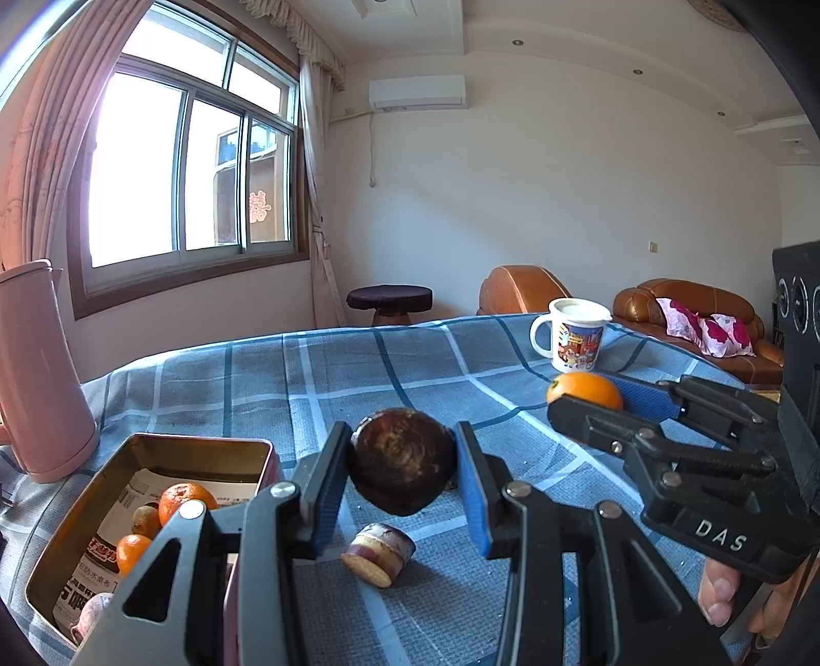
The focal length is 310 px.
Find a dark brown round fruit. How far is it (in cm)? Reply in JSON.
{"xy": [400, 454], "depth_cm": 10.1}
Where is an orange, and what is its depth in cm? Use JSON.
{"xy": [590, 387], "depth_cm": 12.5}
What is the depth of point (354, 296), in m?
2.103
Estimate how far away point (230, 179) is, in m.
1.417
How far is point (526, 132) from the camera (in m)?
1.914
